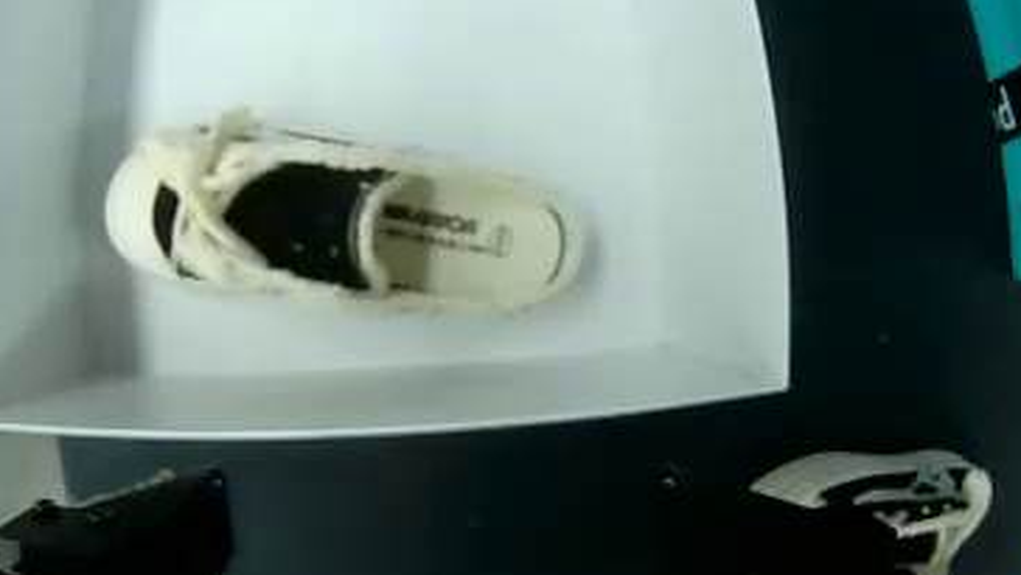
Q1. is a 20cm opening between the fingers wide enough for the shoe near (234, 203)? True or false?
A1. True.

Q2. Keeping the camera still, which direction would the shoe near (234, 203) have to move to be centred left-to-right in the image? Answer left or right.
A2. Right.

